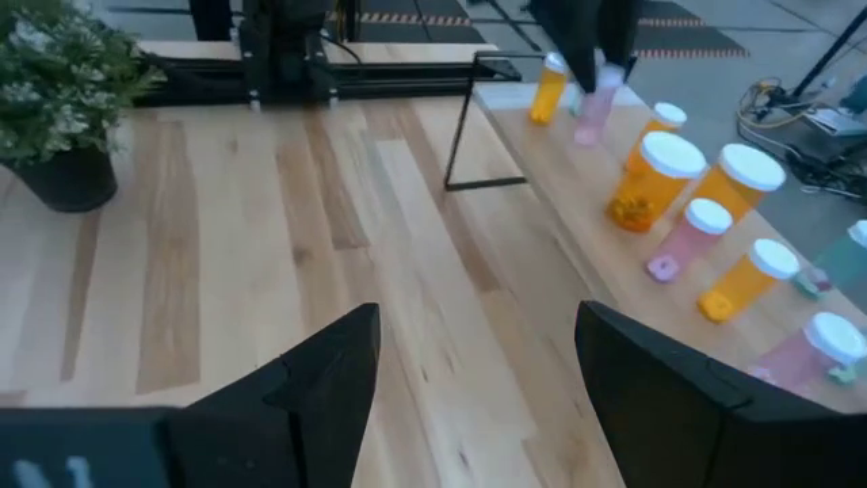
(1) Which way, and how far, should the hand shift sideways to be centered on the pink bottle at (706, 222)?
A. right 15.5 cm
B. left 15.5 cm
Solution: A
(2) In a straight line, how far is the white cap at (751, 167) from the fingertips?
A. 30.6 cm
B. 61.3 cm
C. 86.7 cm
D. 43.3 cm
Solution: A
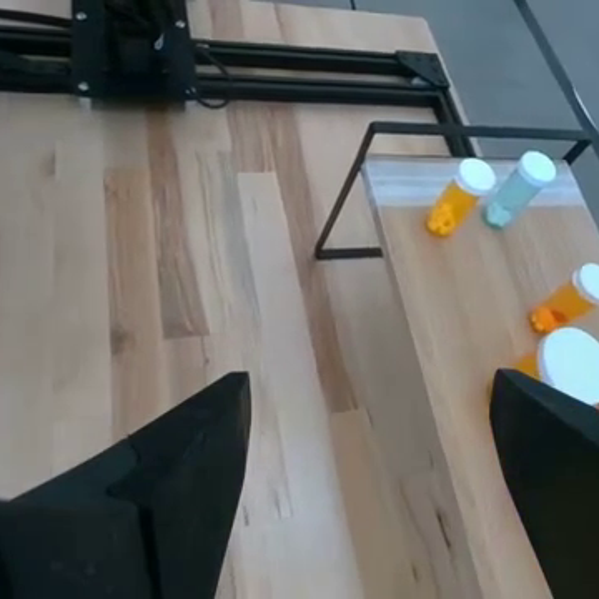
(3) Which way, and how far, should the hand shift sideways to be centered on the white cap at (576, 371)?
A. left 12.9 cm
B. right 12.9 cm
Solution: B
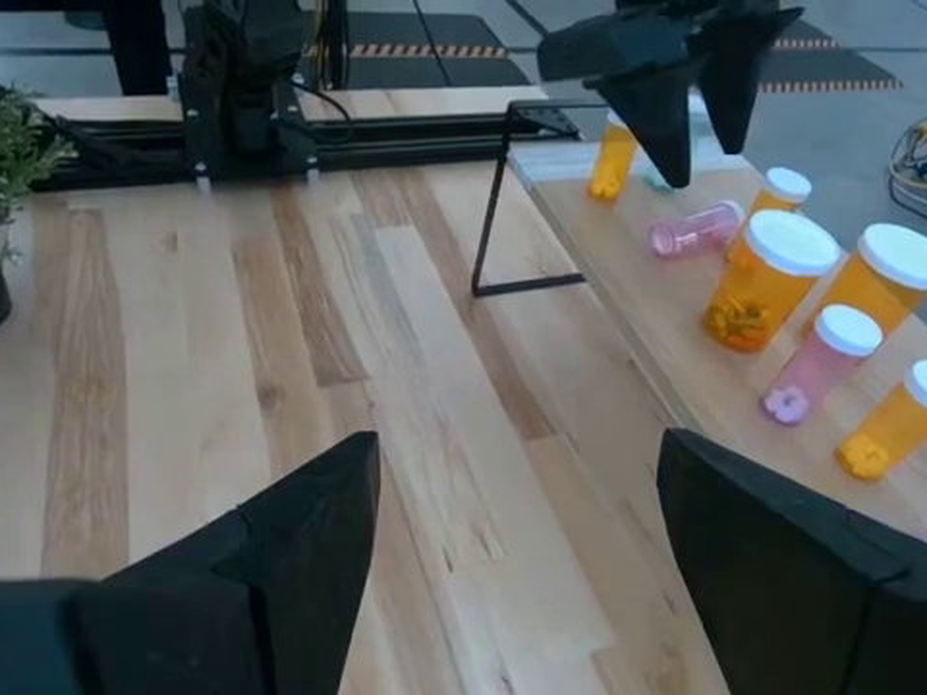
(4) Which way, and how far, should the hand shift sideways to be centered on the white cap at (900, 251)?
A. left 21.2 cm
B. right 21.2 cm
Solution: B
